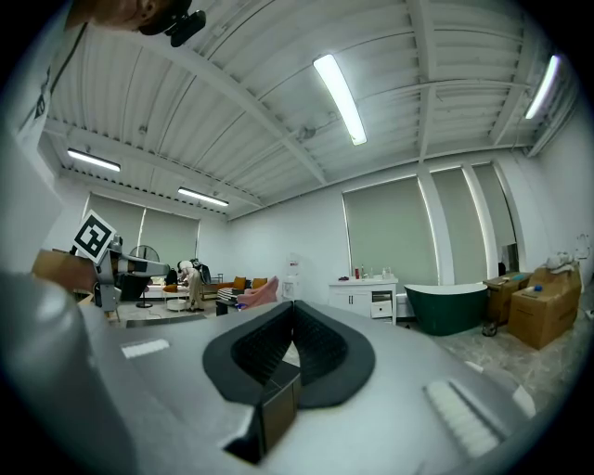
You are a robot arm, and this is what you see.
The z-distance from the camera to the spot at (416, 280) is 1.80 metres.
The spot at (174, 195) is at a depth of 3.01 metres.
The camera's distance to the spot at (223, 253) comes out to 4.51 metres.
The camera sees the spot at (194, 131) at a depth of 1.44 metres.
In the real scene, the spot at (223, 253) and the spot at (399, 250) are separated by 4.90 metres, point to point.
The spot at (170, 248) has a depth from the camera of 3.35 metres.
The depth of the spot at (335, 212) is 2.77 metres.
